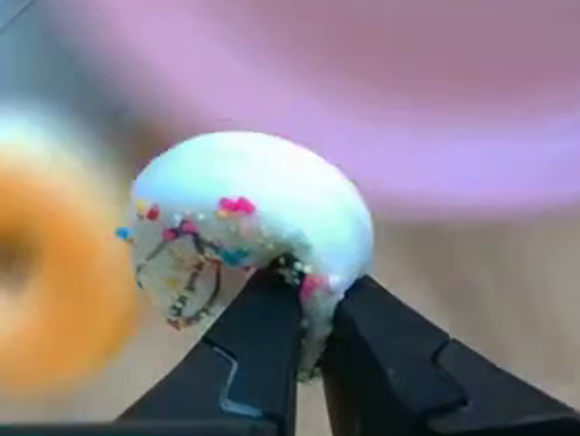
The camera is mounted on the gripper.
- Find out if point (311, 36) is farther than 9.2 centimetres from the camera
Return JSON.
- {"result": true}
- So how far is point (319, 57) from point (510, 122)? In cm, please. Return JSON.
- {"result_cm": 5.1}
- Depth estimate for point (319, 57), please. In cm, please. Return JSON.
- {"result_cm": 16.2}
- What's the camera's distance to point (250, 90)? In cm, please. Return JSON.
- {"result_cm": 16.6}
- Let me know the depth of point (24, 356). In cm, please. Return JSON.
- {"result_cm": 17.3}
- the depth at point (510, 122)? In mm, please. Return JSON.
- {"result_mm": 161}
